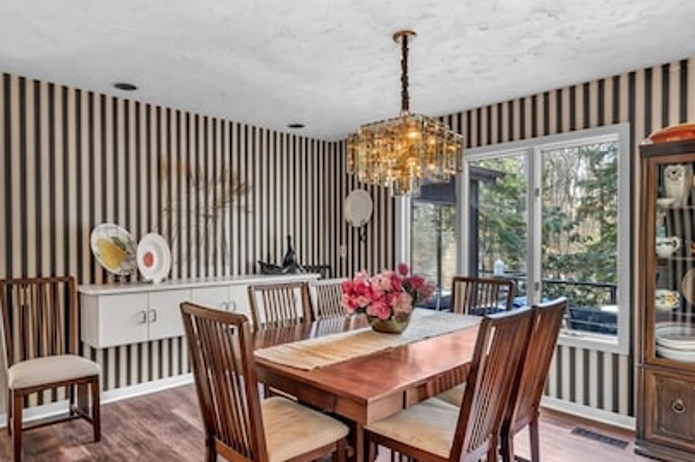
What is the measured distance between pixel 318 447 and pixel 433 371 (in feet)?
1.92

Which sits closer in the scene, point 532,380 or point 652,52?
point 532,380

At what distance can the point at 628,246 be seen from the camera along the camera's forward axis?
138 inches

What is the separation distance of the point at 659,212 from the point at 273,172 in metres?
3.30

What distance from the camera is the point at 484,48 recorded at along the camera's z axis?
9.70 feet

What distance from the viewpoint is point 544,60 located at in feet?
10.5

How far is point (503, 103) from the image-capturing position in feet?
13.6

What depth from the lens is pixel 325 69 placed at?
3.19 m

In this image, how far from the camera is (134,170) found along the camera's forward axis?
12.6 feet

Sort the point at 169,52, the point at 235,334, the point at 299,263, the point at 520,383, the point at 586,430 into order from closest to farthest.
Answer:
the point at 235,334
the point at 520,383
the point at 169,52
the point at 586,430
the point at 299,263

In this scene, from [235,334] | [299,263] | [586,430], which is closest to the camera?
[235,334]

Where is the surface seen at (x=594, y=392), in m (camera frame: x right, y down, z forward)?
(1.77, 1.18, 3.64)

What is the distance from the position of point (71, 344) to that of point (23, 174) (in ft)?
4.23

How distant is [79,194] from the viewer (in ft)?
11.5

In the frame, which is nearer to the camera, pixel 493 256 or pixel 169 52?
pixel 169 52

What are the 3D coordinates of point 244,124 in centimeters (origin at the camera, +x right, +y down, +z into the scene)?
(-105, -106, 465)

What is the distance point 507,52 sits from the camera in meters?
3.03

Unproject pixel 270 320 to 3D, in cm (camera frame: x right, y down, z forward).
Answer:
(-54, 61, 317)

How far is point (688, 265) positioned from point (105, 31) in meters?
3.67

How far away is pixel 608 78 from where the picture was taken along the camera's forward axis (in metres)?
3.58

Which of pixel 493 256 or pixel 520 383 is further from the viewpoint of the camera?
pixel 493 256

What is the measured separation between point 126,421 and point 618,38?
13.1 feet

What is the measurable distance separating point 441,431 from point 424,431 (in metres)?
0.07
